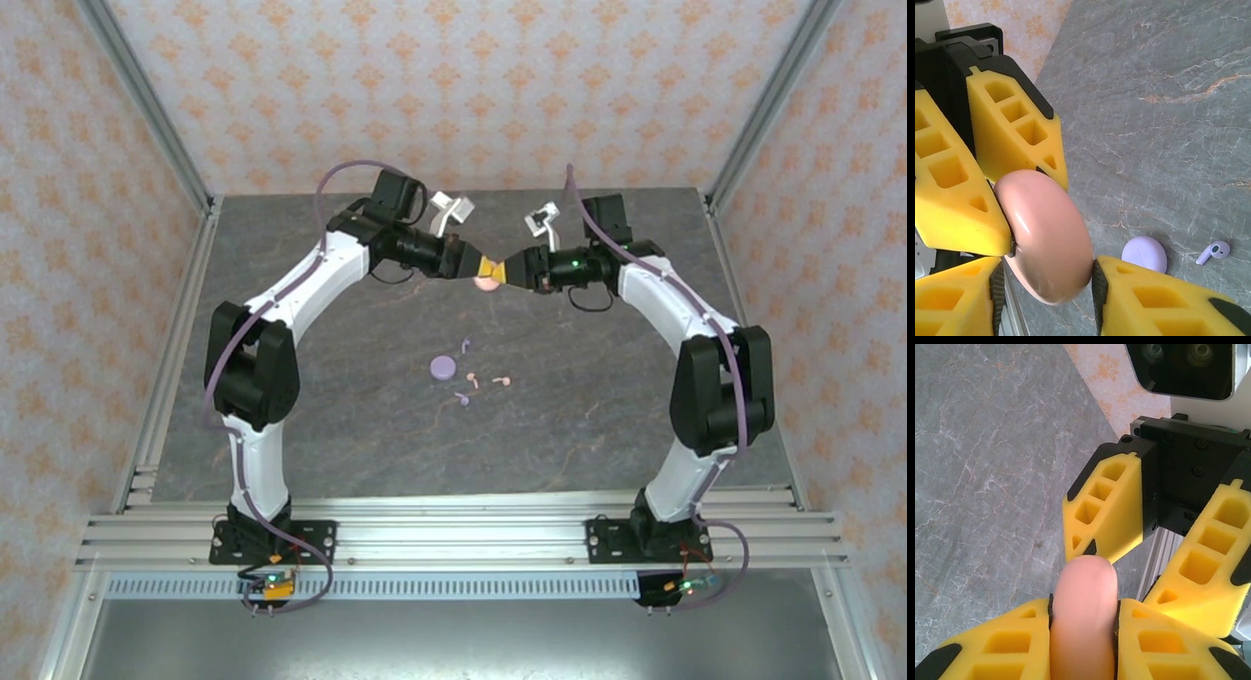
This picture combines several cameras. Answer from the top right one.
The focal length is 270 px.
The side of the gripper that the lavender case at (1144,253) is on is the right.
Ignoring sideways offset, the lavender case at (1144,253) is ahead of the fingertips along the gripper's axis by 14.0 cm.
